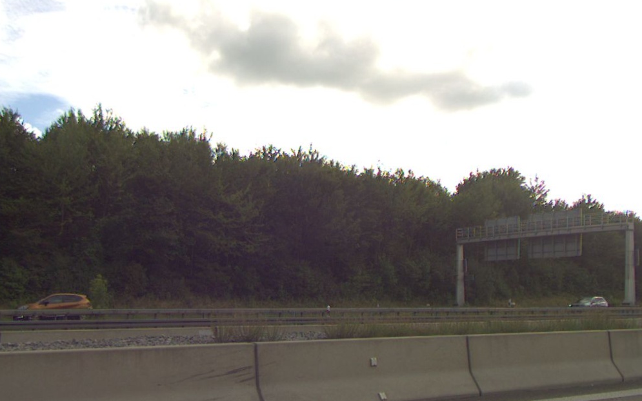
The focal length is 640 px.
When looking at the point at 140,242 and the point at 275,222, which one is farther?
the point at 275,222

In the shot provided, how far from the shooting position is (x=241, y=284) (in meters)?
55.2

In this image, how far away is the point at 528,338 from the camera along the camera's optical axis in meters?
10.0

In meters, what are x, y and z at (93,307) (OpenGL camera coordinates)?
(-11.02, -4.94, -29.50)

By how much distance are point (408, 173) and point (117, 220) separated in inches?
1674

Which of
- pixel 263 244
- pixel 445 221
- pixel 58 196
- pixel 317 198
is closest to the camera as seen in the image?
pixel 58 196

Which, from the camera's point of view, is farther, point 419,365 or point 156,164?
point 156,164

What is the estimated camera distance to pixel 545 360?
10.1 m

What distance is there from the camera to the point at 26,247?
45.3 meters

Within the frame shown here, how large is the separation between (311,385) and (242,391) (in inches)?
37.6

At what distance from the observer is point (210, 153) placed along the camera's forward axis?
5826cm

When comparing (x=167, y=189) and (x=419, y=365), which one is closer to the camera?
(x=419, y=365)

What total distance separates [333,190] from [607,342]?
51445 millimetres

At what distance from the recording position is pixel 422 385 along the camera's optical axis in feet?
27.3

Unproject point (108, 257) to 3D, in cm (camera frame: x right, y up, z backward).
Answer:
(-1809, -455, -5231)

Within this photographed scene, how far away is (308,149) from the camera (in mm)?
77276

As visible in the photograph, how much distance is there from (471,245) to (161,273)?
142ft

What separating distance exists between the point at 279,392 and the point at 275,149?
61.4 m

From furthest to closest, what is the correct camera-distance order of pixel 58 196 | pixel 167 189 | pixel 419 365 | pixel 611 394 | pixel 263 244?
pixel 263 244 > pixel 167 189 > pixel 58 196 > pixel 611 394 > pixel 419 365

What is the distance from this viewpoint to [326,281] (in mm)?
60834

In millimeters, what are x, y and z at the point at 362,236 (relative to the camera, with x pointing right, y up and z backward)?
(4273, -3739, -68087)

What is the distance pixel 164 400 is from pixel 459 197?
74165mm

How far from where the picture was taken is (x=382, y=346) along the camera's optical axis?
26.7 feet
